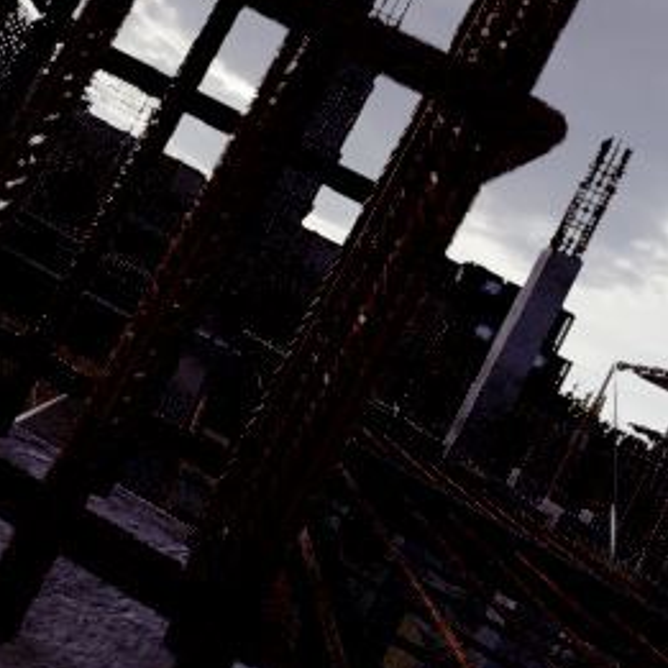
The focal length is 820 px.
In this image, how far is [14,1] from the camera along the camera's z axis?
70 cm

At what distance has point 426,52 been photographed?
567 mm

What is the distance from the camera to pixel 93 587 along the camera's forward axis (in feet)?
2.50

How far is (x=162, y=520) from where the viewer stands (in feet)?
3.53

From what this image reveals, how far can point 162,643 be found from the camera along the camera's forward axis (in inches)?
29.3
